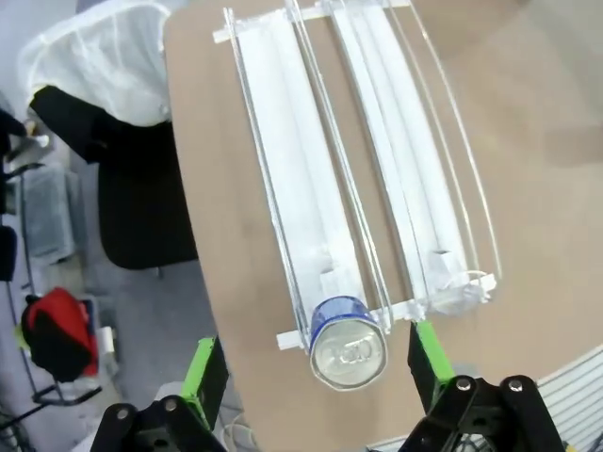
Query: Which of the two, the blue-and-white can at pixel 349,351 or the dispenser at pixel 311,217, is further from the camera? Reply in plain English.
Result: From the camera's viewpoint, the farther of the blue-and-white can at pixel 349,351 and the dispenser at pixel 311,217 is the dispenser.
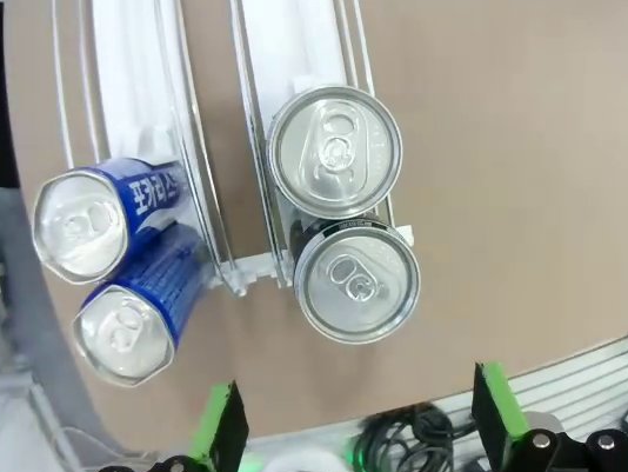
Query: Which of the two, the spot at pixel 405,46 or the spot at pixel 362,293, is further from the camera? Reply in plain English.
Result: From the camera's viewpoint, the farther of the spot at pixel 405,46 and the spot at pixel 362,293 is the spot at pixel 405,46.
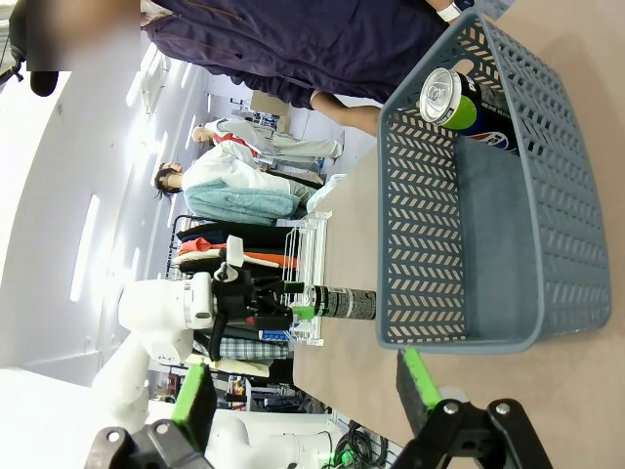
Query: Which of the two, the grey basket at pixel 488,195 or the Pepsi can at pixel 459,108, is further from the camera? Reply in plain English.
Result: From the camera's viewpoint, the farther of the grey basket at pixel 488,195 and the Pepsi can at pixel 459,108 is the grey basket.
